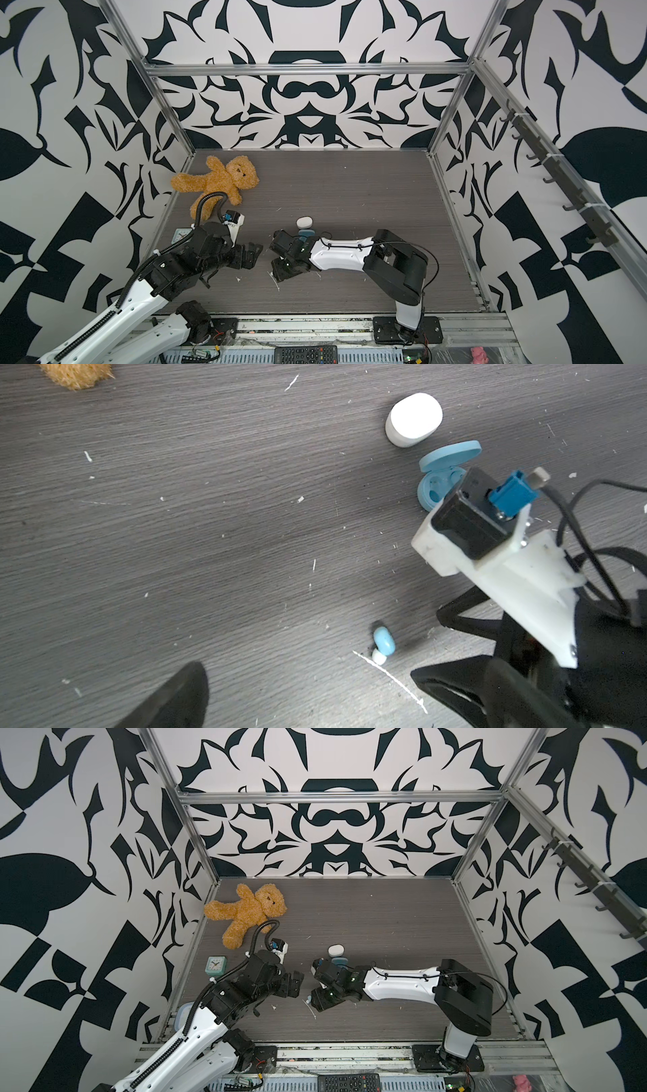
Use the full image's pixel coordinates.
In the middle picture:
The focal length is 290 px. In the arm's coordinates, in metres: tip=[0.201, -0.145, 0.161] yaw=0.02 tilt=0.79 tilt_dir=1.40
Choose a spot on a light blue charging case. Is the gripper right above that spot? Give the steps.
Light blue charging case: pixel (439, 483)
Where the gripper would land: (304, 640)
Gap right in the picture ≈ 0.126 m
Gap up in the picture ≈ 0.133 m
Picture right, in the arm's axes = (cos(yaw), sin(yaw)) = (cos(0.02), sin(0.02)) = (1.000, 0.020)
Picture up, in the arm's axes = (-sin(yaw), cos(yaw)) = (-0.020, 1.000)
Move = gap right × picture right + gap up × picture up = 0.126 × (1.000, 0.020) + 0.133 × (-0.020, 1.000) = (0.123, 0.136) m
Target = tip + move = (0.201, -0.145) + (0.123, 0.136) = (0.324, -0.009) m
Distance to move = √(0.123² + 0.136²) = 0.183 m
Lined up (within 0.02 m)? 0.183 ≥ 0.02, so no
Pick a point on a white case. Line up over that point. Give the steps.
White case: pixel (414, 419)
Where the gripper would land: (304, 640)
Gap right in the picture ≈ 0.099 m
Gap up in the picture ≈ 0.189 m
Picture right, in the arm's axes = (cos(yaw), sin(yaw)) = (cos(0.02), sin(0.02)) = (1.000, 0.020)
Picture up, in the arm's axes = (-sin(yaw), cos(yaw)) = (-0.020, 1.000)
Move = gap right × picture right + gap up × picture up = 0.099 × (1.000, 0.020) + 0.189 × (-0.020, 1.000) = (0.095, 0.191) m
Target = tip + move = (0.201, -0.145) + (0.095, 0.191) = (0.296, 0.046) m
Distance to move = √(0.095² + 0.191²) = 0.213 m
Already lined up (within 0.02 m)? 0.213 ≥ 0.02, so no
